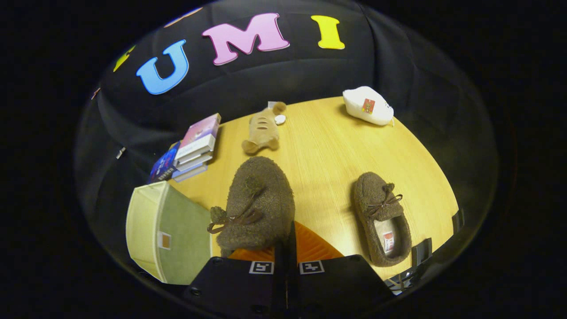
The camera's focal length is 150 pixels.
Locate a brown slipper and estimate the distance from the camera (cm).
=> (257, 204), 13 cm
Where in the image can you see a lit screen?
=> Can't see any lit screen.
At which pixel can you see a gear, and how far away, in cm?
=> Not in this picture.
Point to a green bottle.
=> No green bottle in view.
